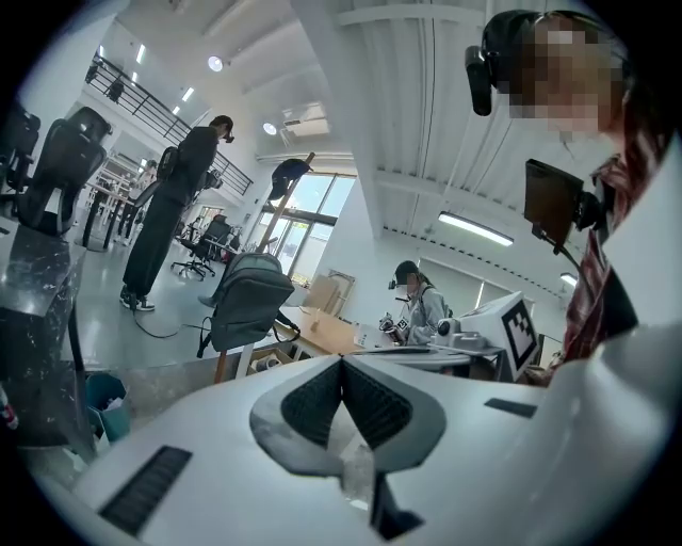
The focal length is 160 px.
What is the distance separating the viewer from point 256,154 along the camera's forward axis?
17.364 feet

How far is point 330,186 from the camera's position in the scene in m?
5.132

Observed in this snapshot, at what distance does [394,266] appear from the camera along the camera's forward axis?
377.3 centimetres

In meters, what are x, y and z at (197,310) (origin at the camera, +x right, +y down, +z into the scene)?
(-1.493, 0.383, 1.352)

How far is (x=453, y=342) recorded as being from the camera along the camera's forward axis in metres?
0.138

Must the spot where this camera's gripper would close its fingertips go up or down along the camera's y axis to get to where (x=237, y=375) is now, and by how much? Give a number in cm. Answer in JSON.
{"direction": "down", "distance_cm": 71.2}

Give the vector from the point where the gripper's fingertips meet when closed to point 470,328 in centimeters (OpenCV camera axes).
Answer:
(12.6, 0.3, 2.4)

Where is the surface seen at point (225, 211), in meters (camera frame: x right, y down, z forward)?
(-4.719, -2.610, 5.606)

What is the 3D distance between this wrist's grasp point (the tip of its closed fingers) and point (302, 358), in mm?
2075

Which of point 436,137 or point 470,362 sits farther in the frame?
point 436,137

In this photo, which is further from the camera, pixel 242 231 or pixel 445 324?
pixel 242 231

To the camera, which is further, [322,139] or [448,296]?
[322,139]

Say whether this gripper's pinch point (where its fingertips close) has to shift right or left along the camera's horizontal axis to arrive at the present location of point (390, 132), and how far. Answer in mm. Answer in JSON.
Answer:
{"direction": "right", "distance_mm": 586}

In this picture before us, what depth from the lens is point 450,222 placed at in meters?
2.014

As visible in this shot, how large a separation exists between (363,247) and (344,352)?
344.5 cm

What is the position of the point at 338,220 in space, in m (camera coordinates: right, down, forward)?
(-0.030, -1.556, 4.458)

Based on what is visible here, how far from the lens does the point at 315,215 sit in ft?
16.536

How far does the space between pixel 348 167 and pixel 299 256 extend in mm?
3388

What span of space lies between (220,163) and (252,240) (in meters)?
3.217

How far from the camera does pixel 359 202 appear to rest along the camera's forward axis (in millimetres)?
4371

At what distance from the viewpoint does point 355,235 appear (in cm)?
421.4

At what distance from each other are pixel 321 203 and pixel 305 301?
327.4cm

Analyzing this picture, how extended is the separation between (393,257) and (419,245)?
0.705m

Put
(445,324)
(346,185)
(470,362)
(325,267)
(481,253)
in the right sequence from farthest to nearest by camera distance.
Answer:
(346,185) > (325,267) > (481,253) > (445,324) > (470,362)

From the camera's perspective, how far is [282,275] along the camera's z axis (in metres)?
0.644

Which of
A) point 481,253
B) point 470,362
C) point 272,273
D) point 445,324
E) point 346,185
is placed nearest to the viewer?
point 470,362

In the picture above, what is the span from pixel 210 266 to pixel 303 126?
5250 millimetres
